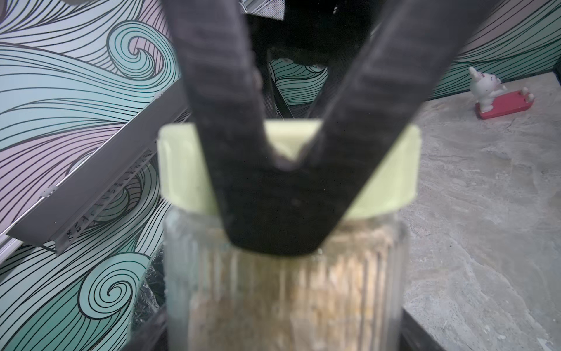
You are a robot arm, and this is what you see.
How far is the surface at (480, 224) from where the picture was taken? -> about 12.3 inches
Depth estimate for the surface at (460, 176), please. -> about 14.6 inches
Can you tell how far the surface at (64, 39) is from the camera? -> about 15.0 inches
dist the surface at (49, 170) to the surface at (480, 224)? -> about 29.8 inches
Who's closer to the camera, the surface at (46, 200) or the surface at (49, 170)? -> the surface at (46, 200)
